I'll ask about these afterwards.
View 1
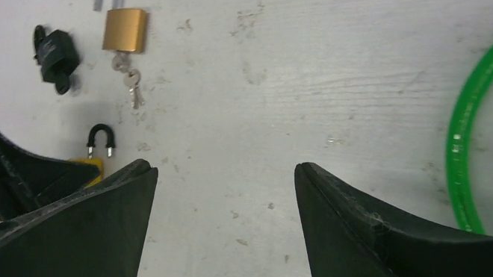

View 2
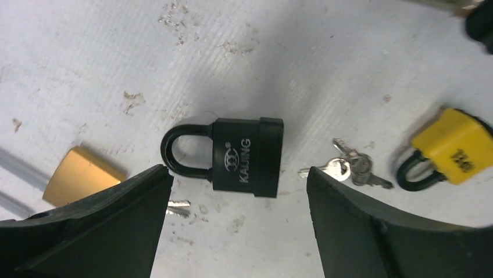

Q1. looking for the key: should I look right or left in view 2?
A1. right

